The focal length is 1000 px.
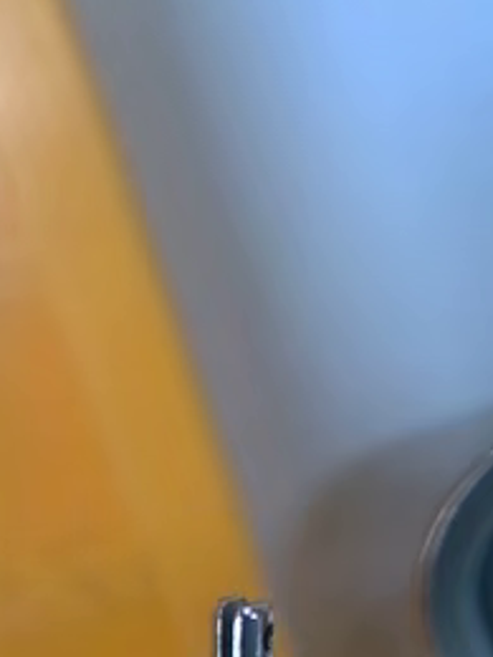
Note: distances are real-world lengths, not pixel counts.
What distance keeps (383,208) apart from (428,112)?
21 millimetres

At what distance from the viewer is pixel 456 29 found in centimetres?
21.4

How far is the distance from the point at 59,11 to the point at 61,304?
41 mm

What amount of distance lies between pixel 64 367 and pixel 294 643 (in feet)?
0.283

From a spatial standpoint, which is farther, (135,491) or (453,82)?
(453,82)

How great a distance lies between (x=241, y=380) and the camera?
0.224 meters

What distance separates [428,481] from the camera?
229mm

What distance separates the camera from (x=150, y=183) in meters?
0.217

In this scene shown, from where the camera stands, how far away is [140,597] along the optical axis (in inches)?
9.04

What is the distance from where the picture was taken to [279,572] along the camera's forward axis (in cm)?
23.2

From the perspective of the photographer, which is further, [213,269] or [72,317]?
[213,269]

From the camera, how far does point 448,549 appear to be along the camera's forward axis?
199mm

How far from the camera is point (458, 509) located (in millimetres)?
198

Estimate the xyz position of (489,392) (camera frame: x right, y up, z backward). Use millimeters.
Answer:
(55, -15, -226)

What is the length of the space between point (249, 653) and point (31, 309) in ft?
0.452

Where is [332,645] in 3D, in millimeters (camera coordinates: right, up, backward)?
(21, -78, -235)

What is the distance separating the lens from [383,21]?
0.698 ft

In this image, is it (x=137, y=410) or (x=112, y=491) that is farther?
(x=112, y=491)

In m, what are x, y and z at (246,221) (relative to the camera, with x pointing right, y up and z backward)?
(0.000, 0.022, -0.219)

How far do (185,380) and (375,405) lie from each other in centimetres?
8.1

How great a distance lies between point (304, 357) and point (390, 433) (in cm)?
2.7
